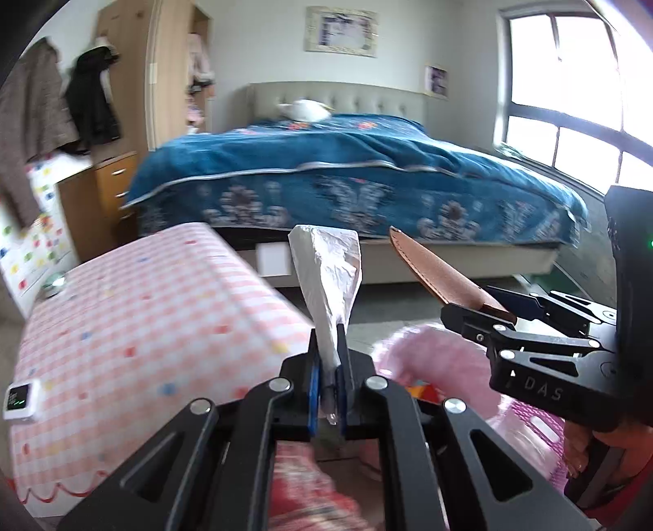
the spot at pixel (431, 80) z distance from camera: 2.033 m
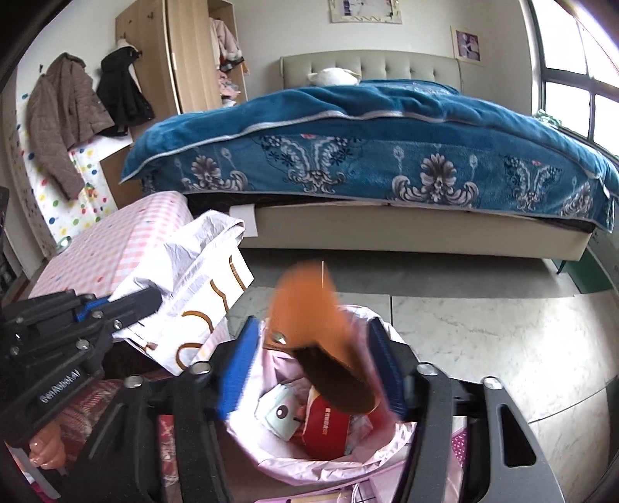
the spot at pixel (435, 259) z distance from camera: 0.816 m
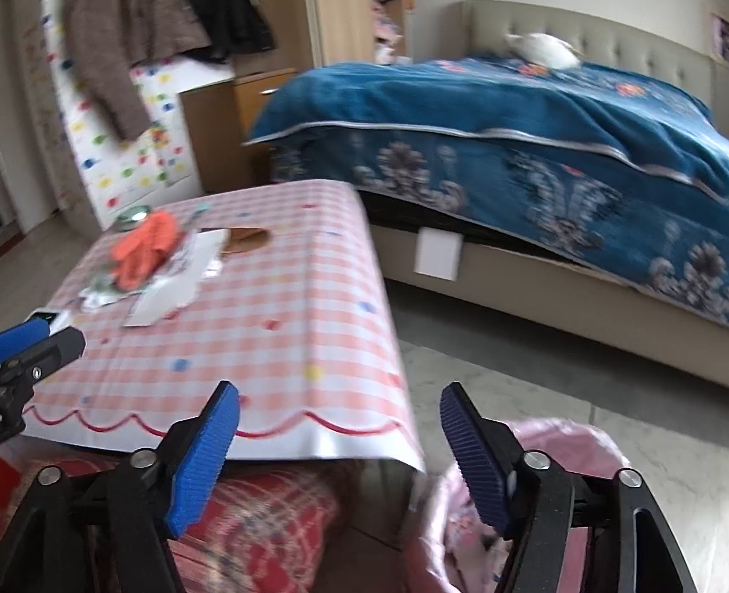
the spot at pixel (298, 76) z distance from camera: 0.603 m
